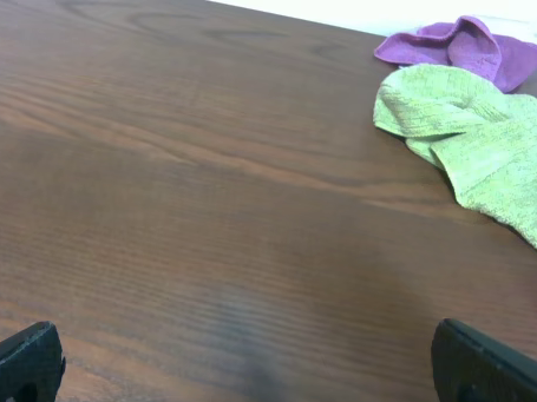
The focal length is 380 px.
Would the gripper still be short of the green towel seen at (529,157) after advancing 10 centimeters in the direction it points? -> yep
Which side of the fingers is the green towel on, and how far over? Answer in cm. No need to be exact. -> right: 24 centimeters
